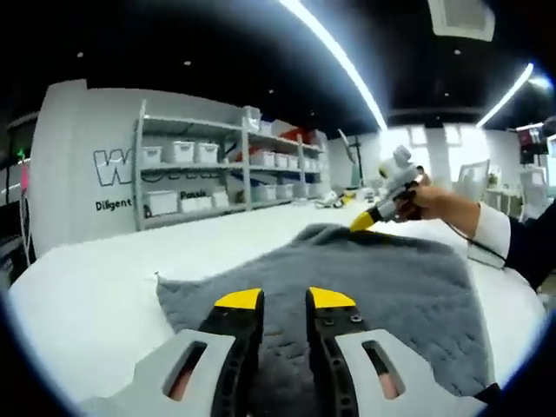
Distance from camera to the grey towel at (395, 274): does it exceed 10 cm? yes
